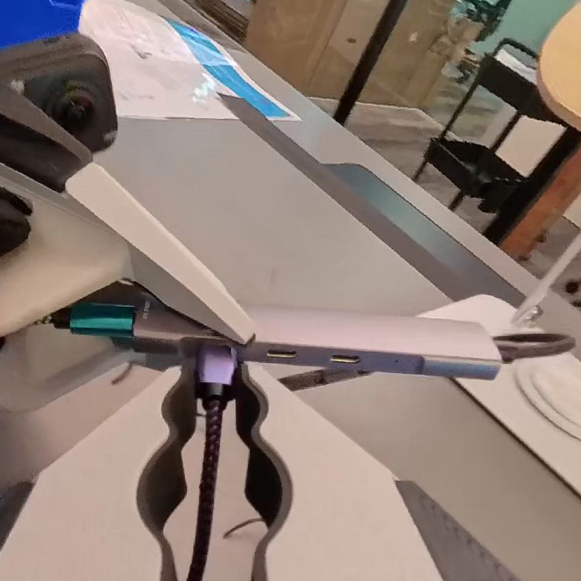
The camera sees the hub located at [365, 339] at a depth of 16.8 centimetres.
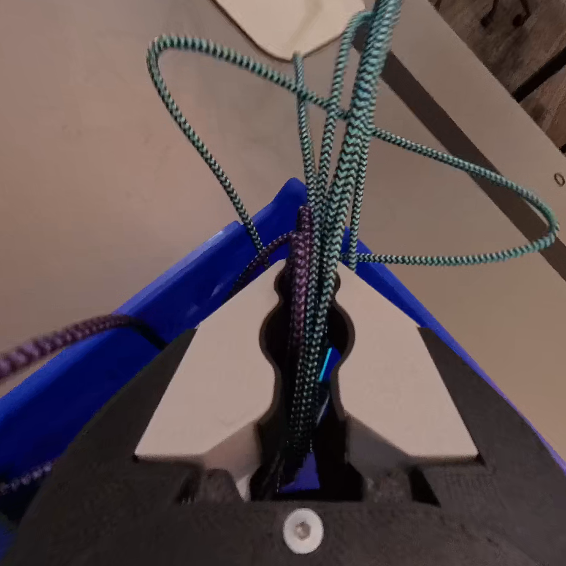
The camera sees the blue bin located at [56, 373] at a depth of 12.0 centimetres.
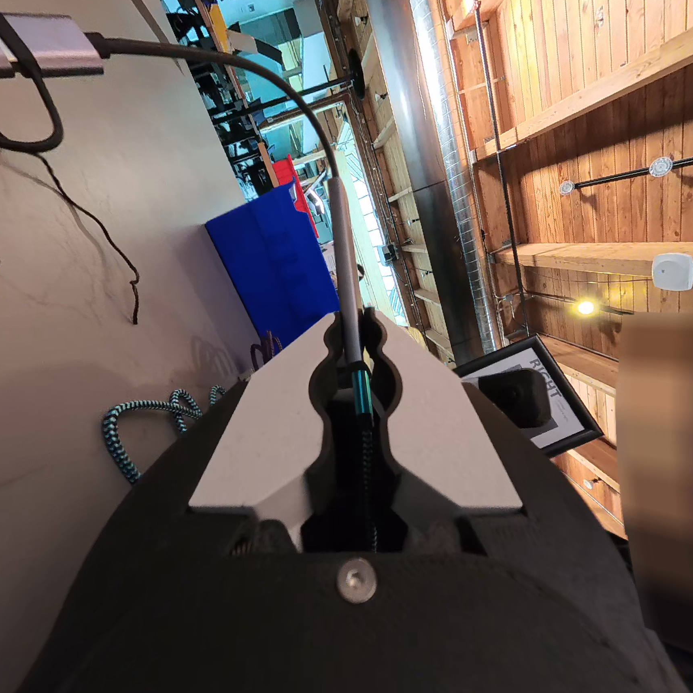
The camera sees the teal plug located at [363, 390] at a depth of 12.1 centimetres.
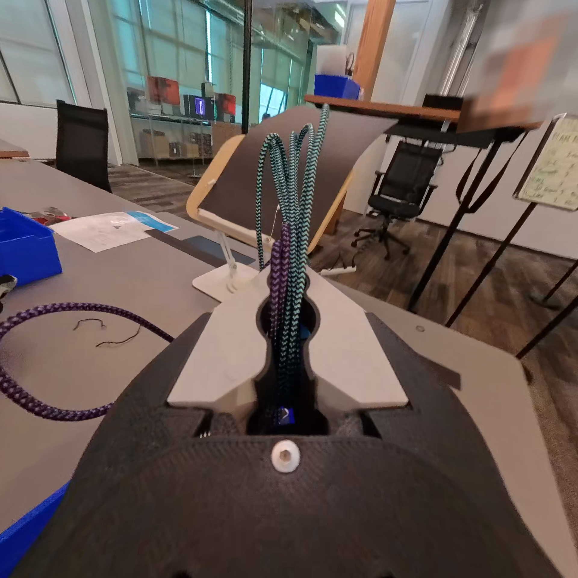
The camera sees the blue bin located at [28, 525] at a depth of 17.6 centimetres.
